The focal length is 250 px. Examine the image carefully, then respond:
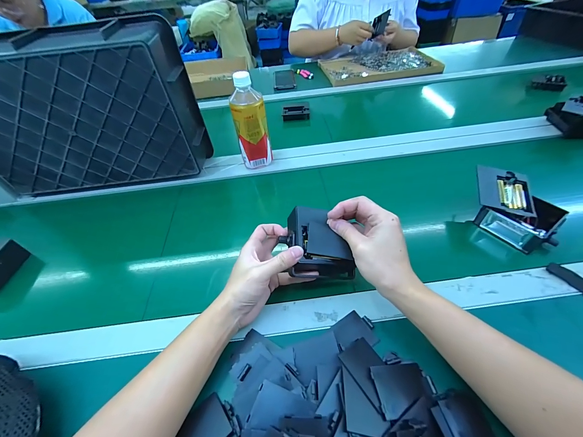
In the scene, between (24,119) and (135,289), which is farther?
(135,289)

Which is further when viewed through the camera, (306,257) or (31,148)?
(31,148)

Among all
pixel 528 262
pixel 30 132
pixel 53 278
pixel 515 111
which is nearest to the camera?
pixel 528 262

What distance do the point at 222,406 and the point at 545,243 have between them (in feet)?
1.671

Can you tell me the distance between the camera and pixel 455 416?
0.245 m

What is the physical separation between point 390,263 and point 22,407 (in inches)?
15.69

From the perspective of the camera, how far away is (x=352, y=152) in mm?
578

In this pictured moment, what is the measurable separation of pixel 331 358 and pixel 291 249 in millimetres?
129

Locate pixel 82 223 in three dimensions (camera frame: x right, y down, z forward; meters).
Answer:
(-0.591, 0.013, 0.723)

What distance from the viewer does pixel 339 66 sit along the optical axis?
981 millimetres

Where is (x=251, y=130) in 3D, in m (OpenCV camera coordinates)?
(-0.079, -0.172, 0.499)

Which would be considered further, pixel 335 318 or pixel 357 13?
pixel 357 13

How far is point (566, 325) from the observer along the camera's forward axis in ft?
0.992

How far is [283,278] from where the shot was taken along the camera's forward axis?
344 millimetres

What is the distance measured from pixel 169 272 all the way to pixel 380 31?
1.190m

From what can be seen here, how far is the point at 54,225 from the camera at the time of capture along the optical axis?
66.8 centimetres

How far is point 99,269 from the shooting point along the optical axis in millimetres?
812

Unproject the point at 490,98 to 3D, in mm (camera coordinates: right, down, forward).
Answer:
(1110, -669, 1421)

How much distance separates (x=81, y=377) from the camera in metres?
0.293

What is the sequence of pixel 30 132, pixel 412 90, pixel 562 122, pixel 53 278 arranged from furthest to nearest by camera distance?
pixel 412 90, pixel 53 278, pixel 562 122, pixel 30 132

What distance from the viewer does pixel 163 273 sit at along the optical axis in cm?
96.0

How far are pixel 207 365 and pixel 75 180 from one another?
501 mm

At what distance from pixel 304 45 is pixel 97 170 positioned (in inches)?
37.93
